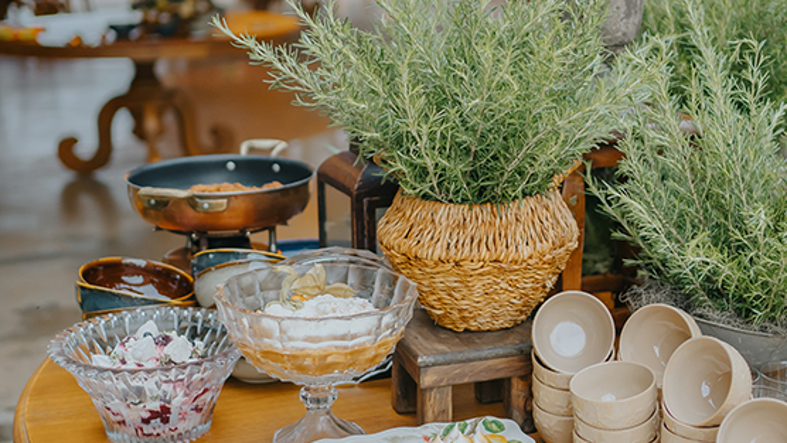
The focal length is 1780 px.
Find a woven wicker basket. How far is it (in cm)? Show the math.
Position in the image: (479, 255)
Edges: (384, 254), (568, 256)
Span in the image = √((568 − 384)² + (256 − 254)²) = 184 px
Real span ≈ 16.9 cm
Depth = focal length × real span ÷ span in the image = 1780 × 16.9 ÷ 184 = 163.5 cm
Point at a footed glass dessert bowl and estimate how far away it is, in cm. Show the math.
Position in the image: (317, 327)
Edges: (268, 374), (384, 261)
Span in the image = √((384 − 268)² + (374 − 261)²) = 162 px
Real span ≈ 14.5 cm
Depth = focal length × real span ÷ span in the image = 1780 × 14.5 ÷ 162 = 159.3 cm
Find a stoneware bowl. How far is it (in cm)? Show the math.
Position in the image: (130, 285)
Edges: (75, 286), (193, 283)
Span in the image = √((193 − 75)² + (286 − 283)²) = 118 px
Real span ≈ 12.6 cm
Depth = focal length × real span ÷ span in the image = 1780 × 12.6 ÷ 118 = 190.1 cm
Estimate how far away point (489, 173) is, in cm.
164.9
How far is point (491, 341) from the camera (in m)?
1.652
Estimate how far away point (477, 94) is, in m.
1.590
